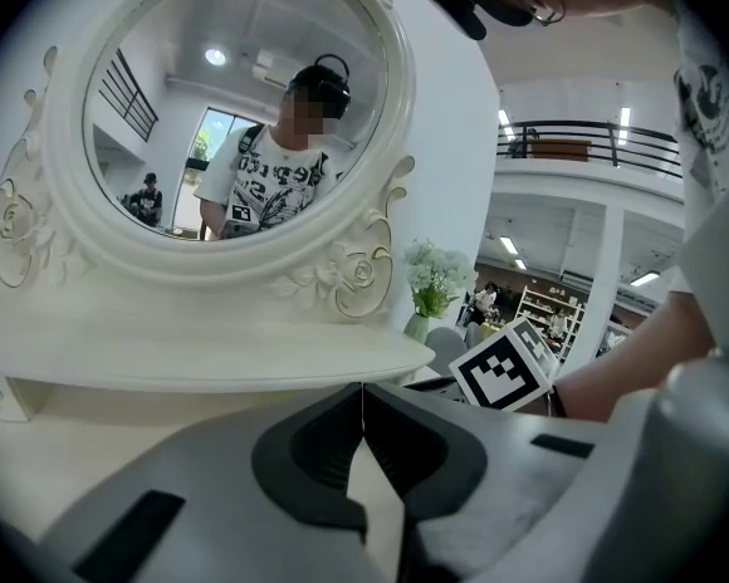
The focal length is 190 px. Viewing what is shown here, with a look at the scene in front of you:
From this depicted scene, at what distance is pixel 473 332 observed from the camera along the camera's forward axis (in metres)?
0.995

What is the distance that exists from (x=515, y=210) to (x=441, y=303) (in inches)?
141.77

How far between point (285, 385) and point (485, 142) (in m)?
0.978

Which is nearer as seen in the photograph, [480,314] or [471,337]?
[471,337]

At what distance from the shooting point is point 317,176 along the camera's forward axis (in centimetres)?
25.1

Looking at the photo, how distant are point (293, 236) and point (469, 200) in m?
0.614

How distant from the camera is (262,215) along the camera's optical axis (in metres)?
0.223

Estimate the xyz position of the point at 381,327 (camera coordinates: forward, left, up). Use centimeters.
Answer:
(37.5, -3.4, -7.2)

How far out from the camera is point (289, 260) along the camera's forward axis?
0.234m

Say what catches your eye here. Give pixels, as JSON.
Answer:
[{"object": "mirror", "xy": [239, 109]}]

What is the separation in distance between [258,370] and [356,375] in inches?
4.18

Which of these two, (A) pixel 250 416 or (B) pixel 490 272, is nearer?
(A) pixel 250 416

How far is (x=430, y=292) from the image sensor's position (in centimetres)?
35.2

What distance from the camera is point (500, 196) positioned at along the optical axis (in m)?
2.325

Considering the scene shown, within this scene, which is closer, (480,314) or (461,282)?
(461,282)

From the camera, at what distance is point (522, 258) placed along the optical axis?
150.00 inches

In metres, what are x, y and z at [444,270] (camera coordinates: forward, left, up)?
(0.312, -0.137, 0.036)

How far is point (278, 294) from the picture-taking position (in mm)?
249
